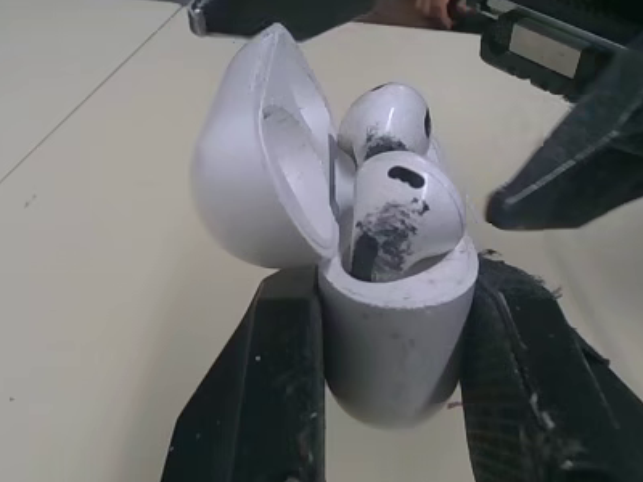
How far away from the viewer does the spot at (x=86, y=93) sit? 42.5 cm.
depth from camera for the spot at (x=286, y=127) 8.3 cm.
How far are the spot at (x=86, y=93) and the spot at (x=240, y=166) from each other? 39.1 cm.
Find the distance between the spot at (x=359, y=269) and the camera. 7.8 cm.
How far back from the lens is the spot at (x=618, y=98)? 9.1 cm.
